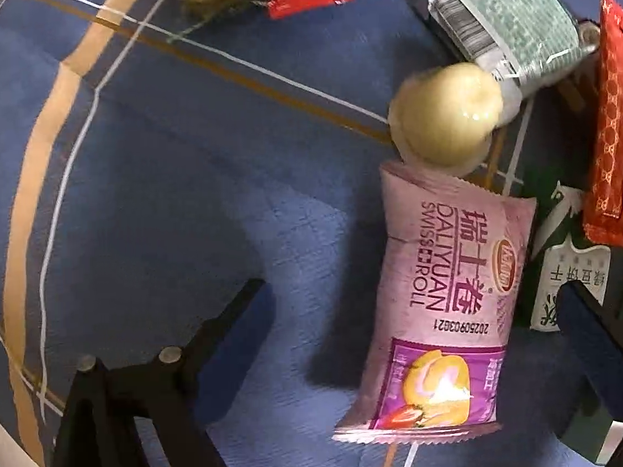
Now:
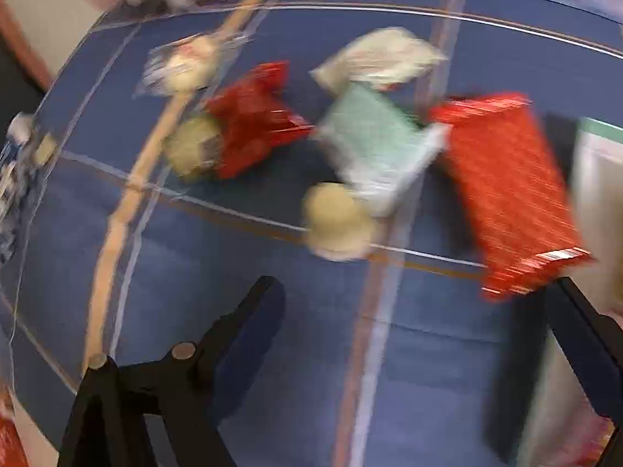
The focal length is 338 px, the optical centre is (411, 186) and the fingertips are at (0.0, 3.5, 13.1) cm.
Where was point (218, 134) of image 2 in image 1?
out of view
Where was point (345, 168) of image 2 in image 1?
[483, 50]
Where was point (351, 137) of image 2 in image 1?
[501, 13]
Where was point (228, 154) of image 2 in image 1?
out of view
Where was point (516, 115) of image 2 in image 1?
out of view
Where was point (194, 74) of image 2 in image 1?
out of view
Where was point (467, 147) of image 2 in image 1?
[619, 63]
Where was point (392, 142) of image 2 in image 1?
[554, 39]
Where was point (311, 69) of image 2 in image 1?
out of view
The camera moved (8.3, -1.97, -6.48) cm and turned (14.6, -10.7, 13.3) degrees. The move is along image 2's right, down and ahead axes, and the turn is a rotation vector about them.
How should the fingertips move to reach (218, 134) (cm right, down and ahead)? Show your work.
Match in image 1: out of view, so can't triangulate
Depth: about 22.0 cm
Right of the camera: about -14.4 cm
Down from the camera: about -3.8 cm
Offset = (right, down, depth) - fingertips = (-14.4, -3.8, 22.0) - (0.0, 3.5, 13.1) = (-14.4, -7.3, 8.9) cm
Between the fingers? no
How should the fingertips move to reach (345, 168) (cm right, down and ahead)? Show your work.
Match in image 1: (483, 50)
Lens distortion: small
Corrected for the turn = (483, 50) rotated by (-14.6, 10.7, -13.3) degrees = (521, 119)
Disparity in x = 521 - 345 = 176 px
Pixels from centre = 521 - 411 = 110 px
Depth = (focal length * move right - pixels from centre * move ahead) / disparity = (338 * 8.3 - 110 * (-6.48)) / 176 = (2805.4 - (-712.8)) / 176 = 3518.2 / 176 = 20.0 cm
Right of the camera = (x - centre x) * depth / focal length = (345 - 411) * 20.0 / 338 = -3.9 cm
Down from the camera = (y - centre y) * depth / focal length = (168 - 186) * 20.0 / 338 = -1.1 cm
Offset = (right, down, depth) - fingertips = (-3.9, -1.1, 20.0) - (0.0, 3.5, 13.1) = (-3.9, -4.6, 6.9) cm
Between the fingers? no
